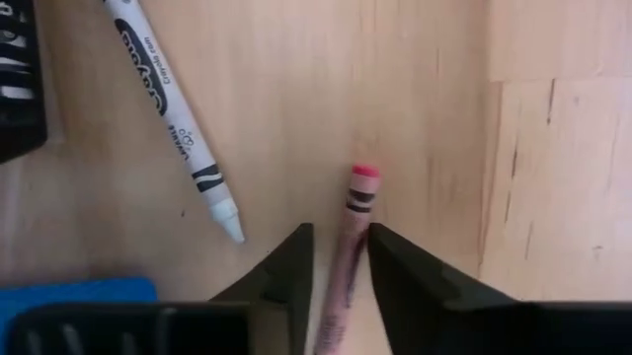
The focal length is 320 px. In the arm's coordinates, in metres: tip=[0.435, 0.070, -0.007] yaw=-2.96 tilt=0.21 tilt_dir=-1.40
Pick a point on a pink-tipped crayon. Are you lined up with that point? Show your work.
Pink-tipped crayon: pixel (365, 177)
Where the gripper would land: (344, 234)
Error right in the picture ≈ 0.005 m
Error up in the picture ≈ 0.020 m
Picture right, in the arm's axes = (cos(yaw), sin(yaw)) = (cos(-2.96), sin(-2.96)) = (-0.984, -0.181)
Picture up, in the arm's axes = (-sin(yaw), cos(yaw)) = (0.181, -0.984)
Move = error right × picture right + error up × picture up = 0.005 × (-0.984, -0.181) + 0.020 × (0.181, -0.984) = (-0.001, -0.021) m
Target = tip + move = (0.435, 0.070) + (-0.001, -0.021) = (0.434, 0.049) m
Distance to move = √((-0.001)² + (-0.021)²) = 0.021 m
Lined up (within 0.02 m)? 0.021 ≥ 0.02, so no
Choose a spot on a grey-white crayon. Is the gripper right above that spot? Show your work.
Grey-white crayon: pixel (130, 20)
Where the gripper would land: (344, 234)
Error right in the picture ≈ -0.063 m
Error up in the picture ≈ 0.065 m
Picture right, in the arm's axes = (cos(yaw), sin(yaw)) = (cos(-2.96), sin(-2.96)) = (-0.984, -0.181)
Picture up, in the arm's axes = (-sin(yaw), cos(yaw)) = (0.181, -0.984)
Move = error right × picture right + error up × picture up = -0.063 × (-0.984, -0.181) + 0.065 × (0.181, -0.984) = (0.074, -0.053) m
Target = tip + move = (0.435, 0.070) + (0.074, -0.053) = (0.509, 0.017) m
Distance to move = √(0.074² + (-0.053)²) = 0.091 m
Lined up (within 0.02 m)? 0.091 ≥ 0.02, so no
